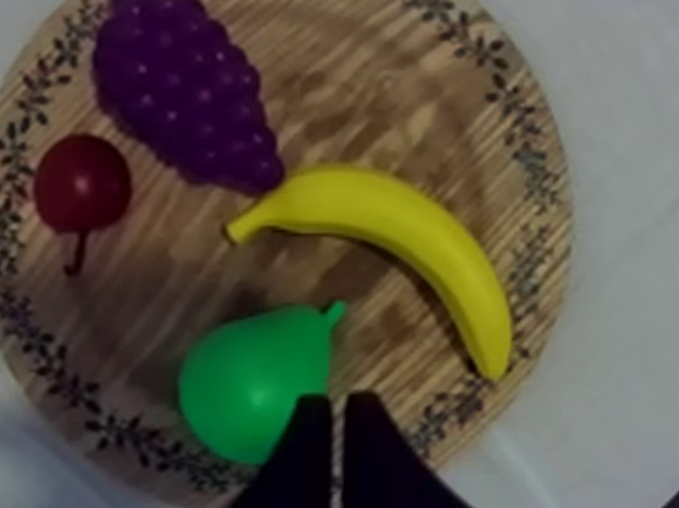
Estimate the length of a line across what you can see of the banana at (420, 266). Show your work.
Physical span ≈ 13.8 cm
Edge pixels: (276, 189), (508, 313)
Span in the image = √((508 - 276)² + (313 - 189)²) = 263 px
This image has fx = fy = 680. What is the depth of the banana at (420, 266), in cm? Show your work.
Depth = focal length × physical span / span in the image = 680 × 13.8 / 263 = 35.7 cm
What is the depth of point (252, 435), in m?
0.313
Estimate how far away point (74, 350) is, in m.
0.351
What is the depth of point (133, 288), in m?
0.360
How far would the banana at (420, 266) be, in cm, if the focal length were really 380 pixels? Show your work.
Depth = focal length × physical span / span in the image = 380 × 13.8 / 263 = 19.9 cm
